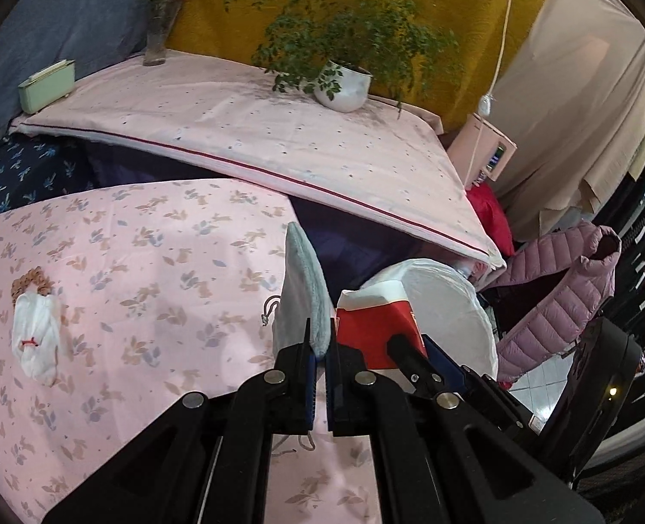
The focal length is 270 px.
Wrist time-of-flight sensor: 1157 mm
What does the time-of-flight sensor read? 1157 mm
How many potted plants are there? Just one.
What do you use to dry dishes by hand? A tea towel.
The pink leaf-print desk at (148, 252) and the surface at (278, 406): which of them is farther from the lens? the pink leaf-print desk at (148, 252)
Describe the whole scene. A black gripper holds a pale grey cloth item and a red and white one above a surface covered in pink leaf-print fabric. Behind it, a long cloth-covered ledge holds a leafy plant in a white pot, a glass vase and a small green container. A puffy mauve jacket and a white-lined bin are on the right.
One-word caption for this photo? Bedroom
